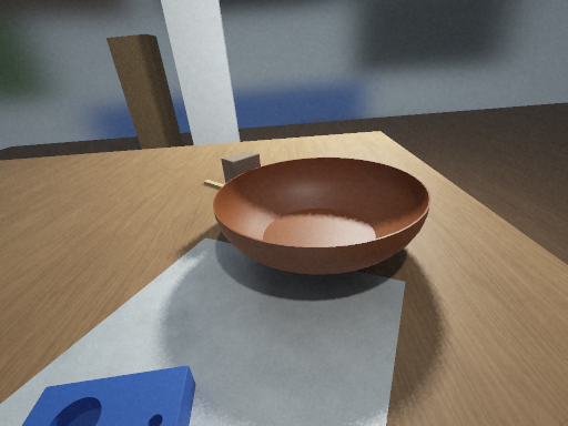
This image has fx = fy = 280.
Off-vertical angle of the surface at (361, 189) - 43 degrees
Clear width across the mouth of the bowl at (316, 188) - 0.205 m
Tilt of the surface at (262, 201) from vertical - 48 degrees
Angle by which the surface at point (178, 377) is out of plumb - 90 degrees
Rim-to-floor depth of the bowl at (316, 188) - 0.054 m
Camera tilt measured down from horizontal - 28 degrees
